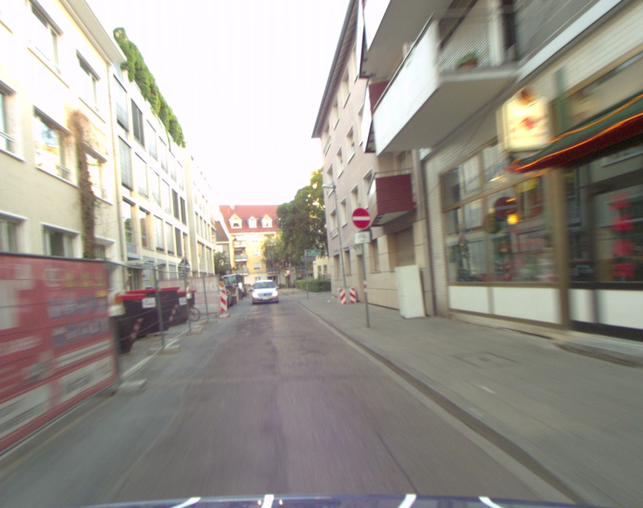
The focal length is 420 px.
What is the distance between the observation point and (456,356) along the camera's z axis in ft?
24.4

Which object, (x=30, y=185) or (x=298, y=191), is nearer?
(x=30, y=185)

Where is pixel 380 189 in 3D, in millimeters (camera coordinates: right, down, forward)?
(1585, -1808, 12504)

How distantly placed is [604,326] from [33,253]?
14.1 m

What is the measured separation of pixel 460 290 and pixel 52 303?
341 inches

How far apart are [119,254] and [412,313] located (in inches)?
568

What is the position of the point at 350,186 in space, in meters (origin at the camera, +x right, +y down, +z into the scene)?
(1.25, -3.28, 21.45)

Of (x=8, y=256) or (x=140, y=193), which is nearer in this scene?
(x=8, y=256)

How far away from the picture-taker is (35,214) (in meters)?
12.4

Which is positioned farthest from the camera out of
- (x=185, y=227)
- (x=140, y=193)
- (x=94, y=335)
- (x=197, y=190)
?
(x=197, y=190)

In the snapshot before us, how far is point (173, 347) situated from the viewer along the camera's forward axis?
420 inches

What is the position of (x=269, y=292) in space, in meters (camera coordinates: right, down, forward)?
(-3.58, 2.58, 27.58)

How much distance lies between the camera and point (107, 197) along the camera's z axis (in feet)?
62.4

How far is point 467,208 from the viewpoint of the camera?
9984mm

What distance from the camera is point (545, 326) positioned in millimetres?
7460

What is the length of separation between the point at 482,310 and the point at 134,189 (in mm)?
20052

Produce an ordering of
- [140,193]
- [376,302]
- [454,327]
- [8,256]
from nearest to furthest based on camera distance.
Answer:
[454,327] < [8,256] < [376,302] < [140,193]

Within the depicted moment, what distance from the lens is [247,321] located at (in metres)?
16.8

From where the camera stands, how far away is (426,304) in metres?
12.1

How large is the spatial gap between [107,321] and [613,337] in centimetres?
690

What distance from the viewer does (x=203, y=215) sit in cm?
4868

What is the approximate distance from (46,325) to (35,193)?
10.8 metres

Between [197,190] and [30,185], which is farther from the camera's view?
[197,190]
